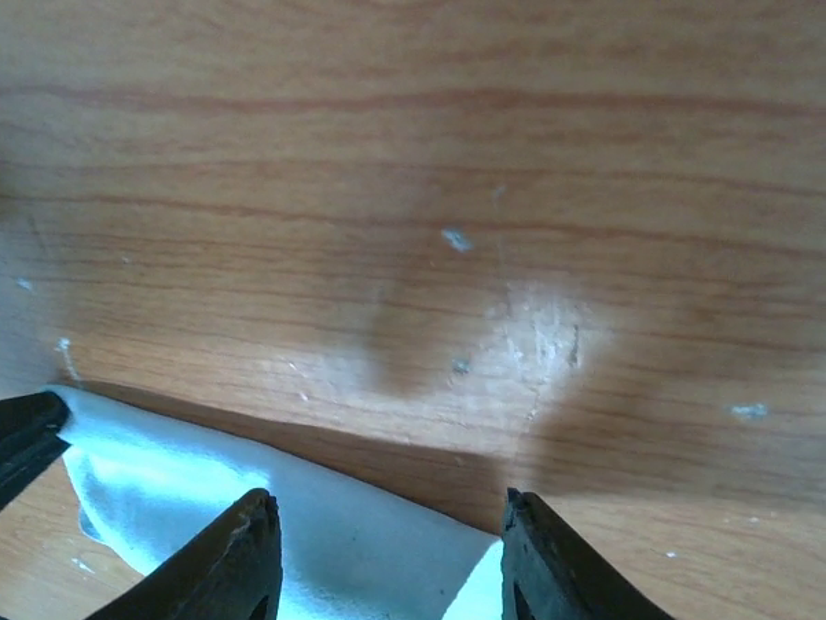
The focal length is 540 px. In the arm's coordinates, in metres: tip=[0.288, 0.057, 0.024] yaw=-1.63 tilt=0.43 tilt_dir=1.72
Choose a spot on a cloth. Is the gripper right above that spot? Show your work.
Cloth: pixel (381, 569)
Spot straight below the gripper: (426, 452)
Error right in the image ≈ -0.004 m
Error up in the image ≈ -0.023 m
Image right, in the arm's axes = (cos(yaw), sin(yaw)) = (cos(-1.63), sin(-1.63)) = (-0.059, -0.998)
Image up, in the arm's axes = (-sin(yaw), cos(yaw)) = (0.998, -0.059)
Move = error right × image right + error up × image up = -0.004 × (-0.059, -0.998) + (-0.023) × (0.998, -0.059) = (-0.023, 0.005) m
New position = tip + move = (0.288, 0.057) + (-0.023, 0.005) = (0.265, 0.062) m
Distance to move = √((-0.023)² + 0.005²) = 0.024 m
Lined up (within 0.02 m)? 0.024 ≥ 0.02, so no
